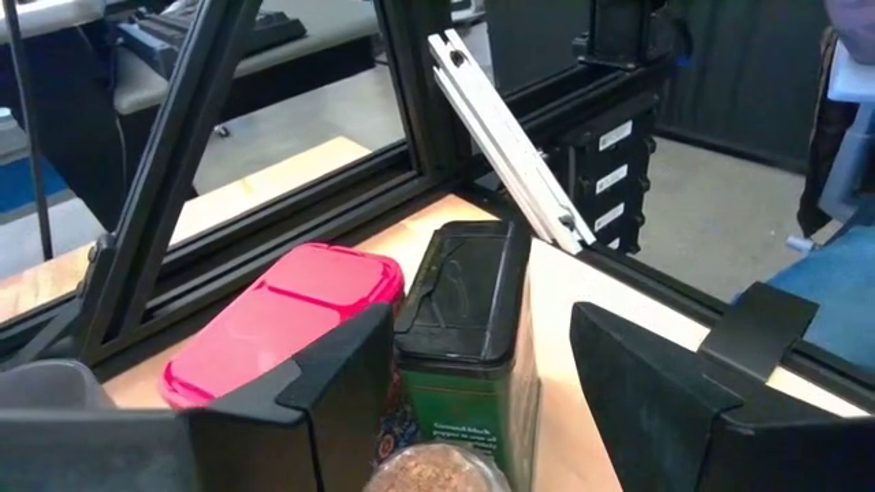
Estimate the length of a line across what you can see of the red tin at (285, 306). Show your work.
Real span: about 7.1 cm
Edge pixels: (162, 373), (383, 255)
Apparent span = sqrt((383 - 162)^2 + (373 - 255)^2) = 251 px
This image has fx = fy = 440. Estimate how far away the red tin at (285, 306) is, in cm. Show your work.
Depth = focal length * real span / apparent span = 440 * 7.1 / 251 = 12.4 cm
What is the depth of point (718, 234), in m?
1.501
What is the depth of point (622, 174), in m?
0.430
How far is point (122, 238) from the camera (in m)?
0.207
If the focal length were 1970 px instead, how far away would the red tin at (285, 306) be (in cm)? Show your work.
Depth = focal length * real span / apparent span = 1970 * 7.1 / 251 = 55.7 cm
